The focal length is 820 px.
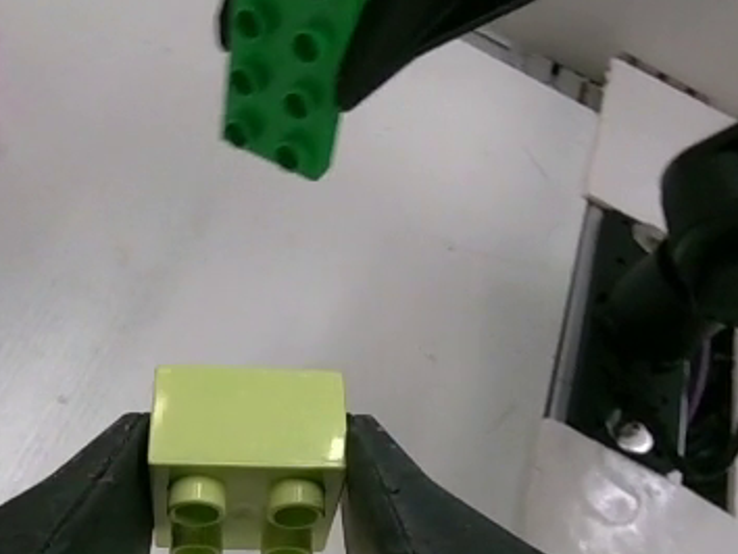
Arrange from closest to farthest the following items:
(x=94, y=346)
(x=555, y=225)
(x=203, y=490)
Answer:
1. (x=203, y=490)
2. (x=94, y=346)
3. (x=555, y=225)

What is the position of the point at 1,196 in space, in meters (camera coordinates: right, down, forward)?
(-0.199, -0.044, 0.426)

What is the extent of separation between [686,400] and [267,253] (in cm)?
27.8

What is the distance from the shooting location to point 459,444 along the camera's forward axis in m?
0.450

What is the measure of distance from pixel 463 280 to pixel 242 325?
15.5cm

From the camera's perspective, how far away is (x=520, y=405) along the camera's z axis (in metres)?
0.483

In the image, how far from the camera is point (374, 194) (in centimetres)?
53.9

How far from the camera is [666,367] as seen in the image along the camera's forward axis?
53.0 cm

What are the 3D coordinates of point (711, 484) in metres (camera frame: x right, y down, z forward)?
(0.206, 0.126, 0.507)

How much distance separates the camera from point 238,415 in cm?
12.8

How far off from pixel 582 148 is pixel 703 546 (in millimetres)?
314

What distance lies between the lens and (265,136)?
222mm

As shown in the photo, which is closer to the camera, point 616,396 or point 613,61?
point 616,396

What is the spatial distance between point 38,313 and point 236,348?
0.103 metres

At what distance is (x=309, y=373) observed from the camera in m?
0.135

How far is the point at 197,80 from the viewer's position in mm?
537

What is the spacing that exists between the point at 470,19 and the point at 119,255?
0.267 meters

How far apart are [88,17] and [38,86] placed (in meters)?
0.077

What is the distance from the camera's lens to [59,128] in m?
0.469

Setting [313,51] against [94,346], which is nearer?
[313,51]

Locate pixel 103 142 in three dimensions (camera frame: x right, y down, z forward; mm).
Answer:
(-157, -80, 475)

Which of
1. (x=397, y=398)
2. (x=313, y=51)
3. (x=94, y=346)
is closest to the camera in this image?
(x=313, y=51)

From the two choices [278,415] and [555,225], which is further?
[555,225]
